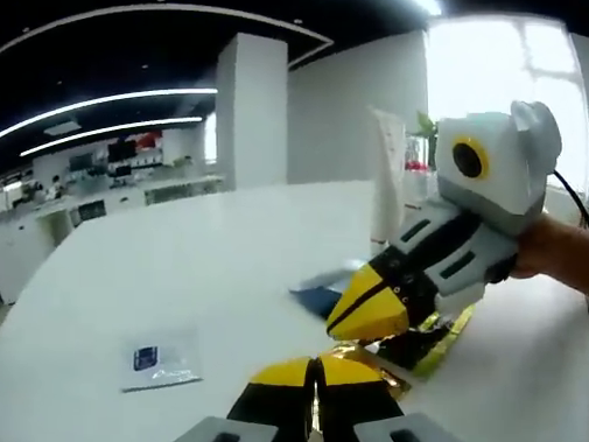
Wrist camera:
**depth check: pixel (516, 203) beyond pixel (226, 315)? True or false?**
False

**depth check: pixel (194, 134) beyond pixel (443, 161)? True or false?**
True

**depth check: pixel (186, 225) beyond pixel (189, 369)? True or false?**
True

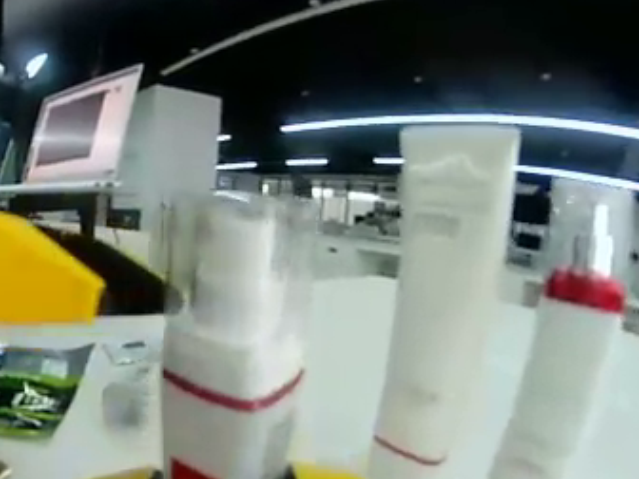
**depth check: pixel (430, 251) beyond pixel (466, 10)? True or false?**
False

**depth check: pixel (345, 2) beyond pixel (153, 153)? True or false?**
False

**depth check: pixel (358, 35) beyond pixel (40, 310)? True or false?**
True

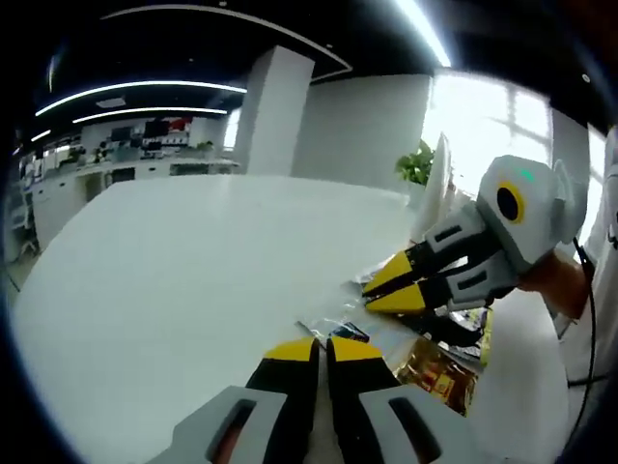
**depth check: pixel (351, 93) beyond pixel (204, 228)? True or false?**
True

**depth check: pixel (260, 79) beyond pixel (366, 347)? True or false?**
True

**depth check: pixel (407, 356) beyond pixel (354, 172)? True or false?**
False

